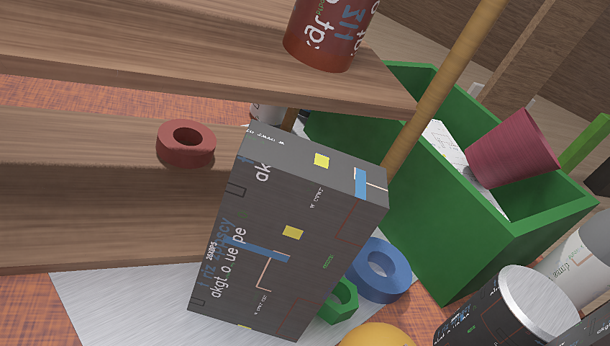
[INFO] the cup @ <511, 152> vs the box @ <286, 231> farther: the cup
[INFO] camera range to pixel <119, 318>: 0.311 metres
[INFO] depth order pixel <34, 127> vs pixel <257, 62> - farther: pixel <34, 127>
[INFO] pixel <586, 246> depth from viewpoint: 0.407 metres
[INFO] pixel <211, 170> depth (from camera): 0.449 metres
